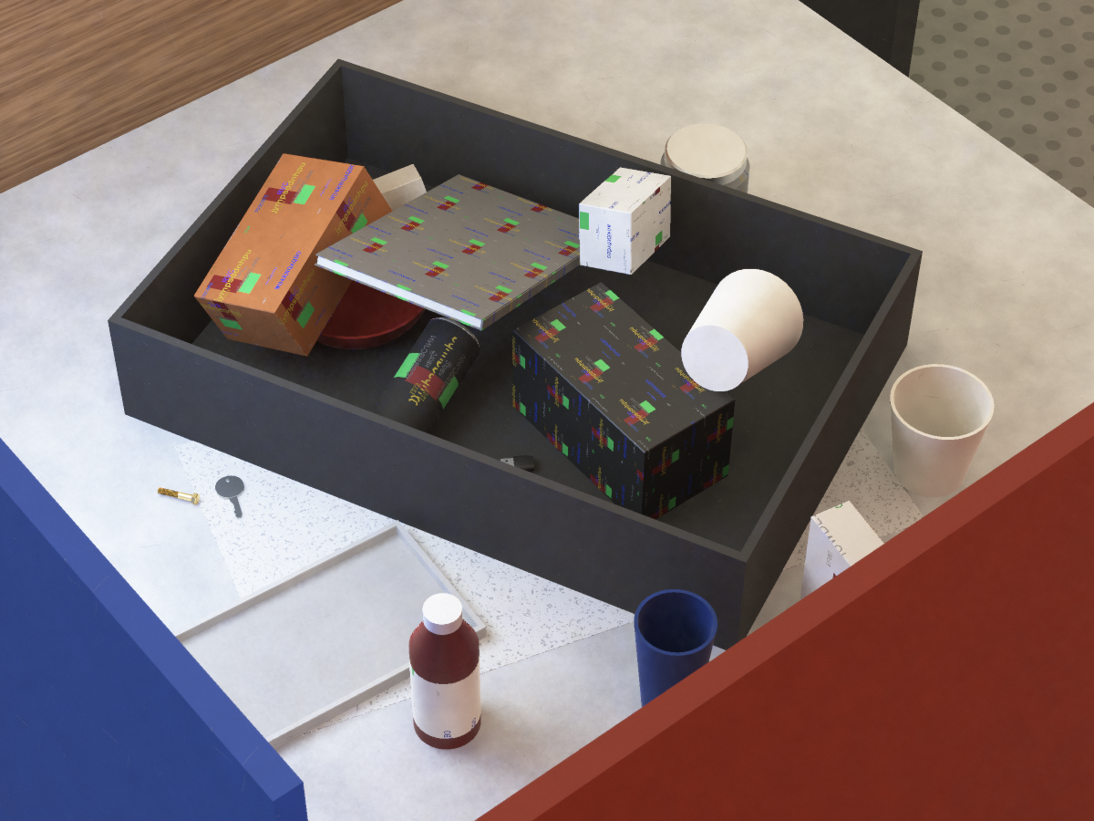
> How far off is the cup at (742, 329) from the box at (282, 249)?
~0.41 m
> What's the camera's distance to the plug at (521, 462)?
~2.10 m
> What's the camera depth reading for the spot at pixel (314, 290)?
~2.09 m
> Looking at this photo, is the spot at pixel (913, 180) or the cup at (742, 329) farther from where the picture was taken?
the spot at pixel (913, 180)
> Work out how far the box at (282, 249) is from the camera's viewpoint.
~2.09 m
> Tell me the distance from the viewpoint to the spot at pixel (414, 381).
~2.08 m
